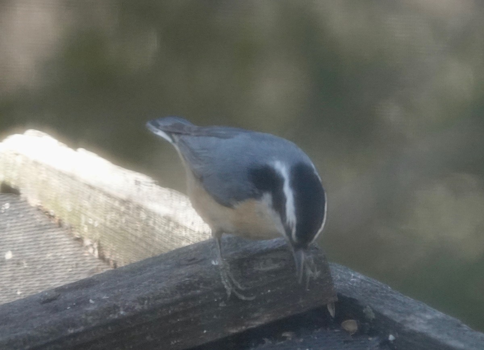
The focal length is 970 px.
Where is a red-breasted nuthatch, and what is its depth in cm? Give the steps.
Position in the image: (248, 186)
Edges: (159, 118), (315, 238)
Apparent span = √((315 - 159)² + (238 - 118)²) = 197 px
Physical span ≈ 9.3 cm
Distance from the camera = focal length · physical span / apparent span = 970 · 9.3 / 197 = 45.8 cm
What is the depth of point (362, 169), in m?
0.644
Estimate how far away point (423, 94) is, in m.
0.594
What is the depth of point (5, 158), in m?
0.622
